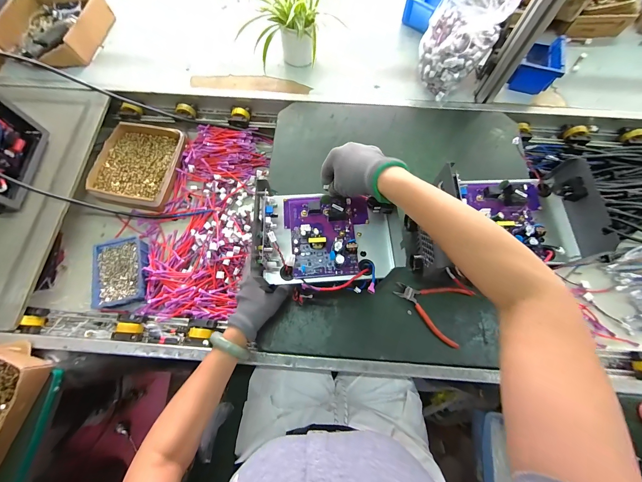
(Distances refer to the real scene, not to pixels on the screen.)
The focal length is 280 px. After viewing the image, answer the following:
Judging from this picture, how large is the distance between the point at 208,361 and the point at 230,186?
0.435m

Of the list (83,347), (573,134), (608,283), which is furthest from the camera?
(573,134)

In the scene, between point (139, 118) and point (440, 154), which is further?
point (139, 118)

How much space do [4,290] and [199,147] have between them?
500mm

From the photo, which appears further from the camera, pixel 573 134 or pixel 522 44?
pixel 573 134

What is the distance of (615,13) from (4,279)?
1631 millimetres

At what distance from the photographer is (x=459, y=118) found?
2.306ft

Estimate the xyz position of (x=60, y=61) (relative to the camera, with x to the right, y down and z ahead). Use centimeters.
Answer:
(-68.7, -47.3, 73.1)

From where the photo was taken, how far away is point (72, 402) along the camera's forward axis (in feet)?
2.169

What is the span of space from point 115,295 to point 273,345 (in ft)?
1.211

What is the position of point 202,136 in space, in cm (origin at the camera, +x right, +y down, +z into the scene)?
(-31.3, -27.7, 73.2)

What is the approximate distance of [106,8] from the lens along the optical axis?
2.567ft

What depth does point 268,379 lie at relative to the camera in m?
0.589

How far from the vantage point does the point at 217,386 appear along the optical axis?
42.8 cm

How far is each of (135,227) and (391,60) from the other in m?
0.818

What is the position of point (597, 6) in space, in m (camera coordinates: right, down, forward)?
(0.776, -0.657, 0.776)

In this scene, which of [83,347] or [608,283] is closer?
[83,347]

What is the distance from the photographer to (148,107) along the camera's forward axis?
76.2cm

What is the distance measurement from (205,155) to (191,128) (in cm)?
11.7

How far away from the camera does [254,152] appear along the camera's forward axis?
743mm

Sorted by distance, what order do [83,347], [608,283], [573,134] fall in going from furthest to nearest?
[573,134], [608,283], [83,347]

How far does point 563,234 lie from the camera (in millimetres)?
443

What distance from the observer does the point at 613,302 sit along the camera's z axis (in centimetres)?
61.4
